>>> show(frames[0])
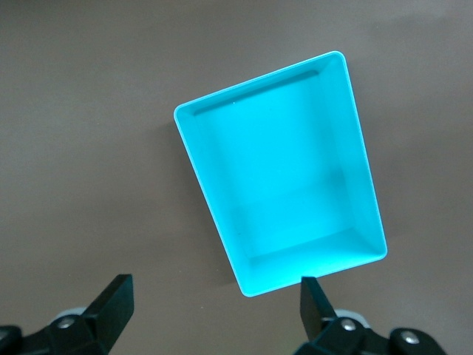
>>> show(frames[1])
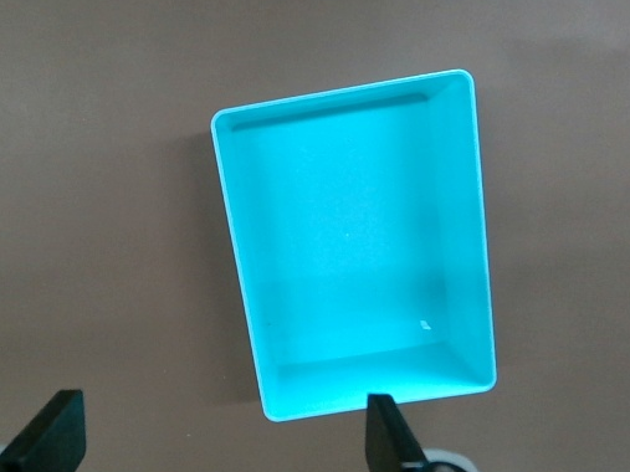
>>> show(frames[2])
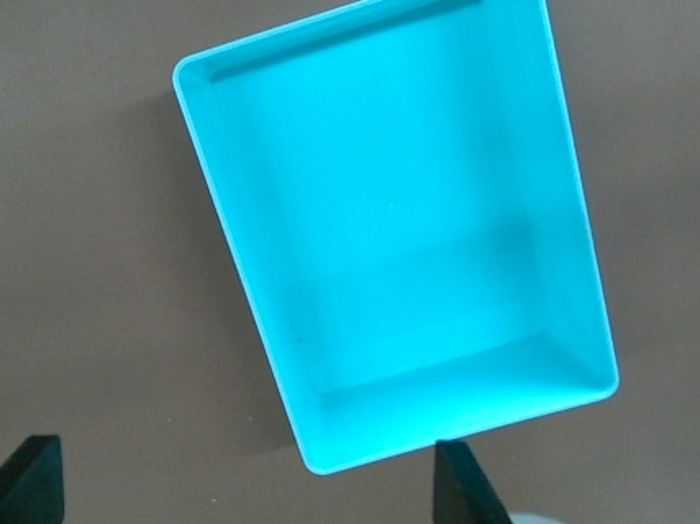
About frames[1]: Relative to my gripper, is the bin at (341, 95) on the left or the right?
Right
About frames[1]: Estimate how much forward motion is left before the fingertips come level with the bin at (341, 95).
298 mm
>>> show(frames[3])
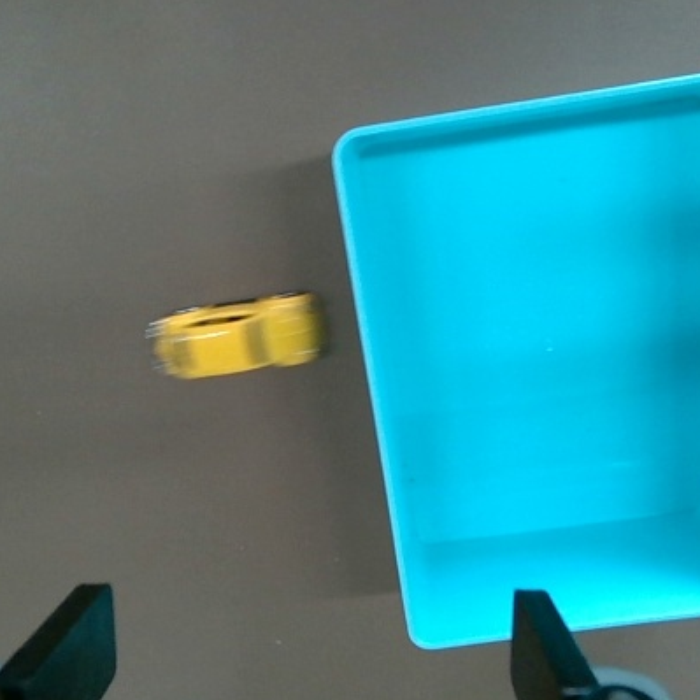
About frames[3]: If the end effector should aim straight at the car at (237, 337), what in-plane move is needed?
62 mm left, then 43 mm up
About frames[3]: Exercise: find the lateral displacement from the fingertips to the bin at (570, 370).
159 mm right
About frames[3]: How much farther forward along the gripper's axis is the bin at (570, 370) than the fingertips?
314 mm
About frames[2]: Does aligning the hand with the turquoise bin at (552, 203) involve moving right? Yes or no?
Yes
